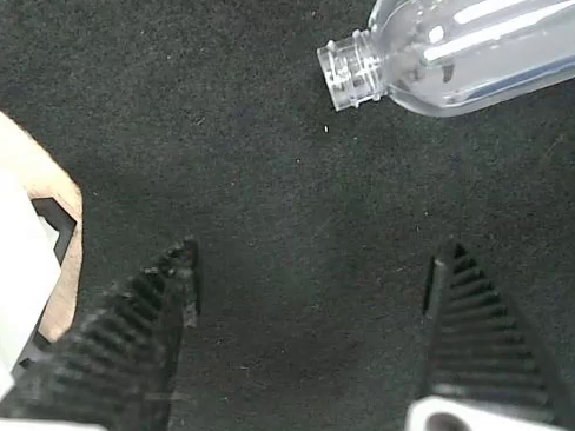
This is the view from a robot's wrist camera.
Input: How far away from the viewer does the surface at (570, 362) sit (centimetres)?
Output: approx. 23.9 centimetres
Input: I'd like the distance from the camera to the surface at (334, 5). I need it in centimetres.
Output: approx. 16.0 centimetres
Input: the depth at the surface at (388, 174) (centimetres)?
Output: approx. 19.0 centimetres
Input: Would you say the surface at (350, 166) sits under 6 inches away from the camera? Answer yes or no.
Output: no
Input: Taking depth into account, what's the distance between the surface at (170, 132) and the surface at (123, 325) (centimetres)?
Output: approx. 9.0 centimetres
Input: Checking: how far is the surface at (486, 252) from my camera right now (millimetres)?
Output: approx. 209 millimetres
